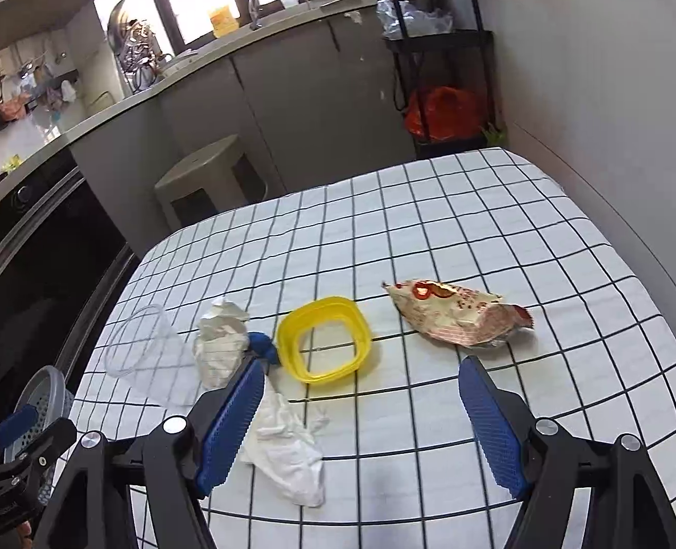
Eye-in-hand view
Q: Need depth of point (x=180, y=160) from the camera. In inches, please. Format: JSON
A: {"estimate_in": 43.3}
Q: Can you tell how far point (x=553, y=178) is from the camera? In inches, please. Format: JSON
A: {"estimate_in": 18.7}
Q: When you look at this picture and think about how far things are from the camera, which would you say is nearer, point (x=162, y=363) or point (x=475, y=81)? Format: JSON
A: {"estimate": "point (x=162, y=363)"}
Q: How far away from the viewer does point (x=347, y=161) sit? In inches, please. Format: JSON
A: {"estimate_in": 44.3}
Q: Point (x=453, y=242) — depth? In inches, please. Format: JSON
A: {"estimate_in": 11.8}
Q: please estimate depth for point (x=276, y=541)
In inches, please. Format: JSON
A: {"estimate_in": 5.9}
